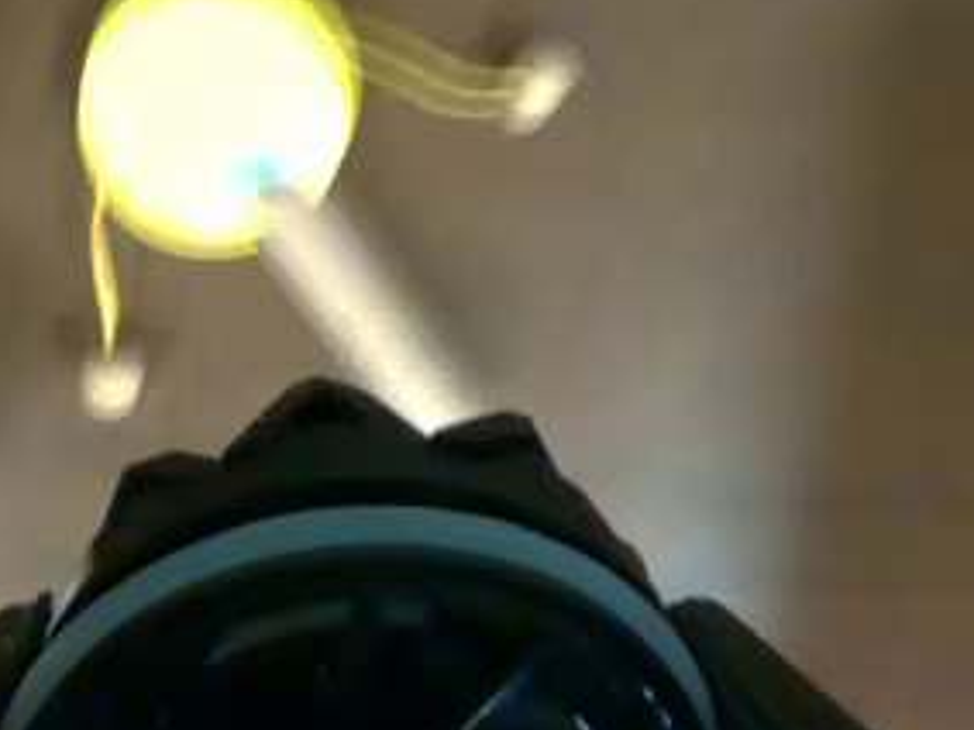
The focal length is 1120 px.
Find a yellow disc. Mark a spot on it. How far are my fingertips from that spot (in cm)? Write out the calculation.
Where the fingertips would meet: at (361, 664), depth ≈ 9.5 cm
Yellow disc: at (218, 91), depth ≈ 20.6 cm
Forward = object depth − fingertip depth = 20.6 − 9.5 = 11.1 cm
Right of the fingertips ≈ -2.8 cm
Down from the fingertips ≈ -6.6 cm
Total distance = √(forward² + right² + down²) = √(11.1² + (-2.8)² + (-6.6)²) = 13.2 cm
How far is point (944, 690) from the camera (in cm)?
24.9
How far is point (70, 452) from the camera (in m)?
0.23
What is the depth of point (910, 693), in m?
0.25
